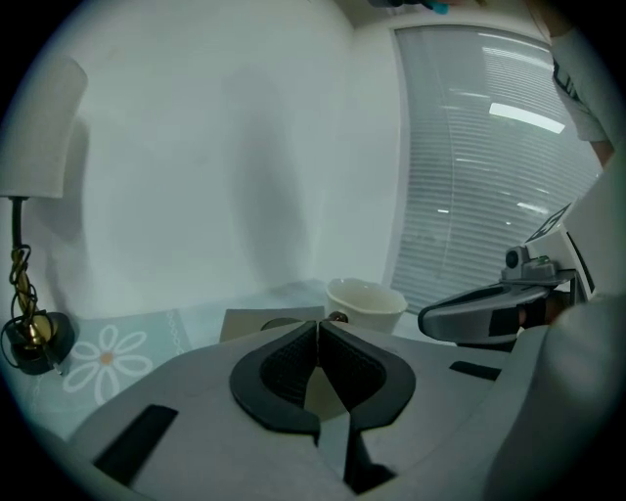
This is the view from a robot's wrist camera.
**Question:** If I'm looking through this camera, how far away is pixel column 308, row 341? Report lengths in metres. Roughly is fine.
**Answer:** 0.09 metres

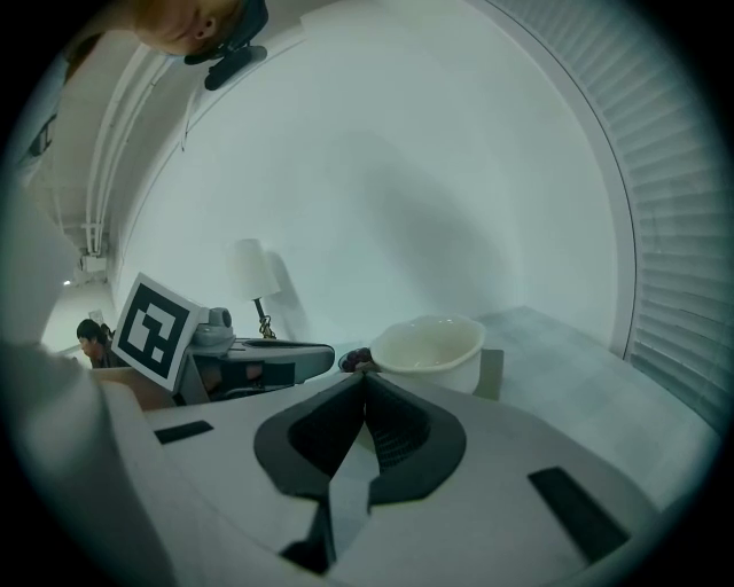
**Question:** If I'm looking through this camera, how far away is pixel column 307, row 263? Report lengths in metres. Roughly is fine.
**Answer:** 0.50 metres

